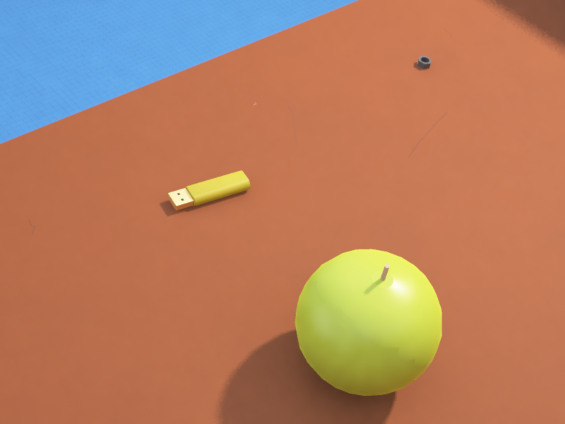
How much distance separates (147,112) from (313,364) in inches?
9.51

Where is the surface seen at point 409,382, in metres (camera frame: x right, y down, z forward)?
(0.064, 0.086, 0.450)

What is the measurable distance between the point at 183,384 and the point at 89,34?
1562 millimetres

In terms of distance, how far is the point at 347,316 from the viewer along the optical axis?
43.2 centimetres

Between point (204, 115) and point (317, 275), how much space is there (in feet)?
0.66

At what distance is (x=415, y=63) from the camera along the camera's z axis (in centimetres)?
69.5

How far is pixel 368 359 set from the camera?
1.416 ft

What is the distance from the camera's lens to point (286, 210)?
564 millimetres

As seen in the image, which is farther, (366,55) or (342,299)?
(366,55)

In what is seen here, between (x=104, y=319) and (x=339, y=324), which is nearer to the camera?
(x=339, y=324)

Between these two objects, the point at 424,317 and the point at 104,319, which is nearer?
the point at 424,317

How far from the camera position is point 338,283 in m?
0.44

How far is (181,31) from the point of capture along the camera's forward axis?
196.5cm

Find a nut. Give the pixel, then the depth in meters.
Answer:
(424,62), 0.688 meters

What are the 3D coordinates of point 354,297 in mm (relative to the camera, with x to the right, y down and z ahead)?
(35, 42, 435)

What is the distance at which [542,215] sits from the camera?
59.4cm

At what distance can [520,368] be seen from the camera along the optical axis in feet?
1.65

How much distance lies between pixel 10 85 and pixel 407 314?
148.8 centimetres
